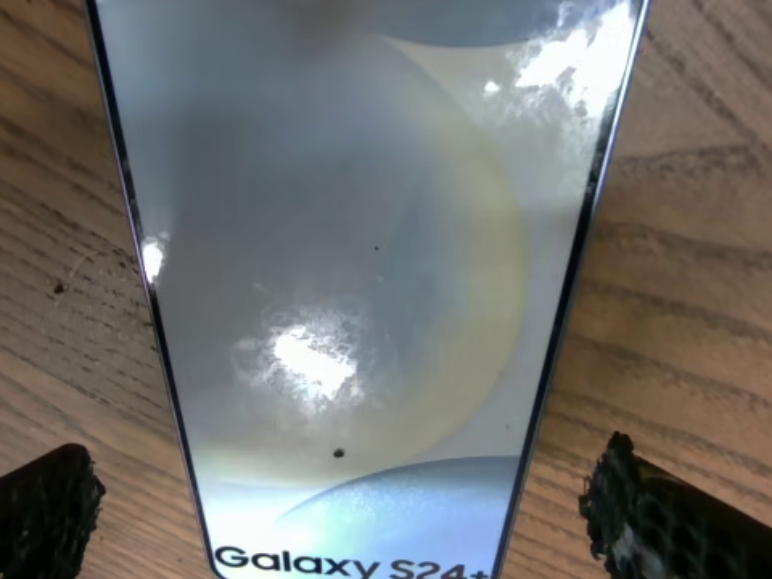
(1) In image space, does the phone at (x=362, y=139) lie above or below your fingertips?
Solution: above
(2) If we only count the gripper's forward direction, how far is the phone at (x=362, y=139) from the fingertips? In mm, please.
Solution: 11
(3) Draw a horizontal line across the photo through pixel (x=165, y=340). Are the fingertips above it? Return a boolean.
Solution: false
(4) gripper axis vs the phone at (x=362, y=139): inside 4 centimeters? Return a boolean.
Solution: false
